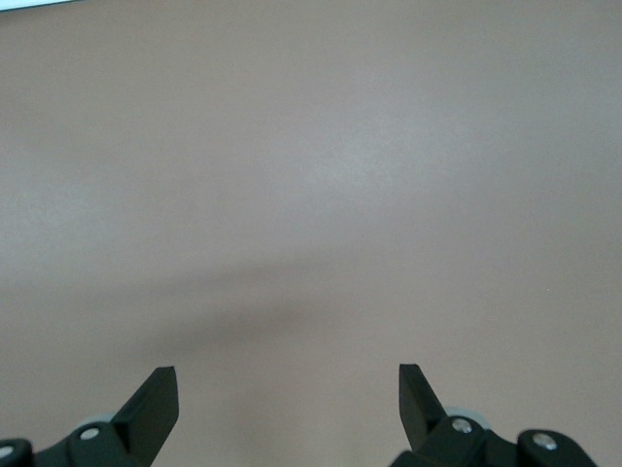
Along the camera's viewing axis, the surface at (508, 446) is 4.0 inches out.
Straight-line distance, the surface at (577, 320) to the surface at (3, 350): 39.3 inches.
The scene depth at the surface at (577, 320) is 25.2 inches.
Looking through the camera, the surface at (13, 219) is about 25.2 inches away.
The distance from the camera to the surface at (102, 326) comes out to 25.5 inches.
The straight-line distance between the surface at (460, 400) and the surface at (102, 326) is 24.9 inches.
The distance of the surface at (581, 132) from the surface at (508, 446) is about 27.1 inches.
